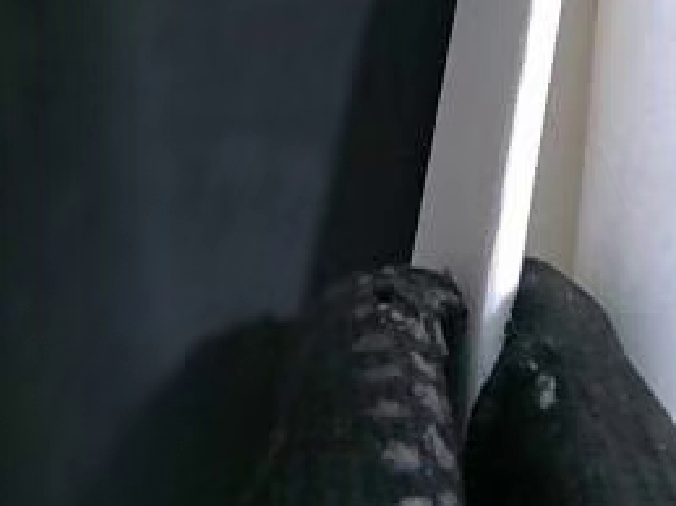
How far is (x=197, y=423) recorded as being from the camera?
109mm

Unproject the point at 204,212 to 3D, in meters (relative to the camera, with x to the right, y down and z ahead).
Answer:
(-0.014, -0.004, 0.113)

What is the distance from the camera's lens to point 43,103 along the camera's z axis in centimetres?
11.4

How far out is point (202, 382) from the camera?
11.0 centimetres

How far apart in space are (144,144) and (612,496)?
0.068 m

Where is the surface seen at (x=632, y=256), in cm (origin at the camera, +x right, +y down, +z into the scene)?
(2.7, 0.0, 9.6)

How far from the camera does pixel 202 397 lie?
0.109 metres

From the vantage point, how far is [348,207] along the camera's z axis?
11.5 cm

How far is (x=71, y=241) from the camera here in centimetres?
11.0

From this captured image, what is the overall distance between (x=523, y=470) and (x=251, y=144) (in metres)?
0.058

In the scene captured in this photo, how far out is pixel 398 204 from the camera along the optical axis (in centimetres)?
11.6

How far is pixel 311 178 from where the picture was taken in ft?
0.380

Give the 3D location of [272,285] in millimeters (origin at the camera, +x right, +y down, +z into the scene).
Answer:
(-7, 3, 113)

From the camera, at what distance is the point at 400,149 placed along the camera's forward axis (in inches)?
4.62

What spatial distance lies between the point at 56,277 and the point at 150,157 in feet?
0.053
